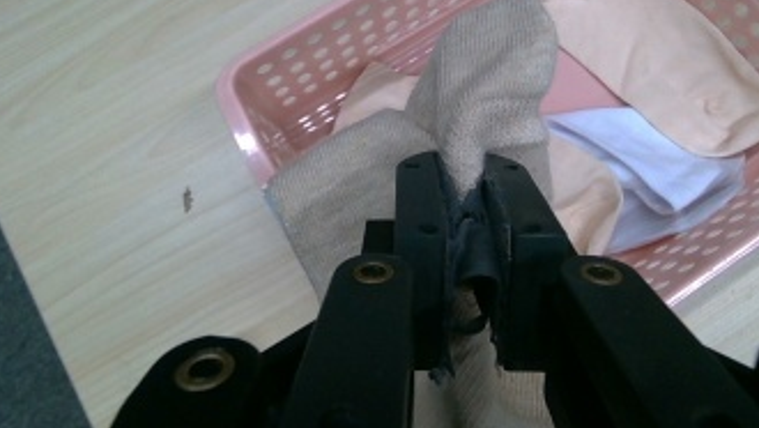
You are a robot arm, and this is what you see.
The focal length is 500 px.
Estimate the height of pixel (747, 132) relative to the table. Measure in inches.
0.6
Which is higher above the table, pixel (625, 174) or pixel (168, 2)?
pixel (625, 174)
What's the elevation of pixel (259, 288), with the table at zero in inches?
0.0
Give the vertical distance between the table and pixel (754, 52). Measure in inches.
1.1
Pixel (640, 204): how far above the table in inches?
0.9
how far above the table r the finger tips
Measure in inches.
8.0
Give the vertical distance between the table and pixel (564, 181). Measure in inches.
1.3
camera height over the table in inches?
12.4
